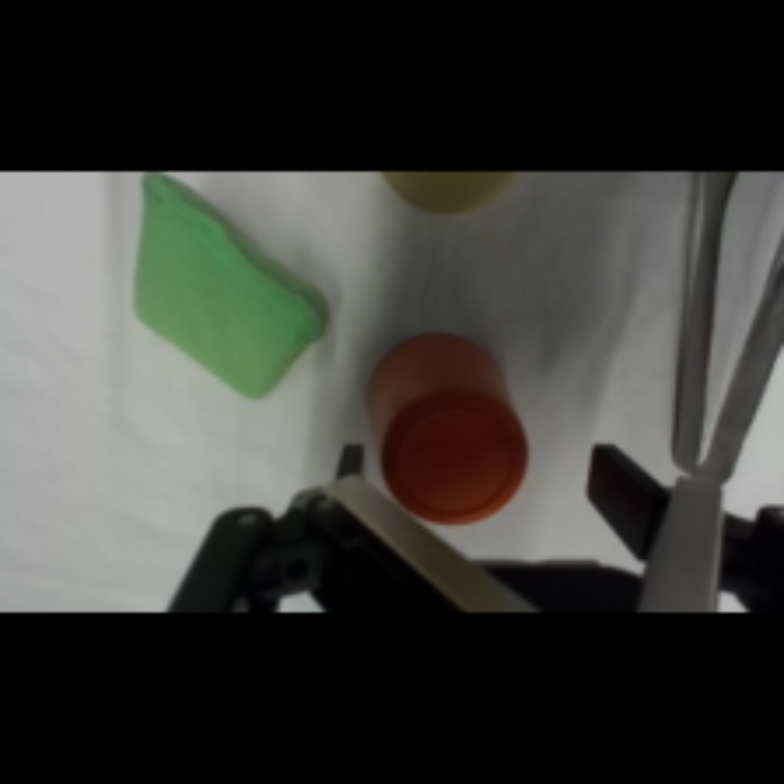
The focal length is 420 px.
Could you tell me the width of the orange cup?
around 2 in
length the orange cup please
around 4 in
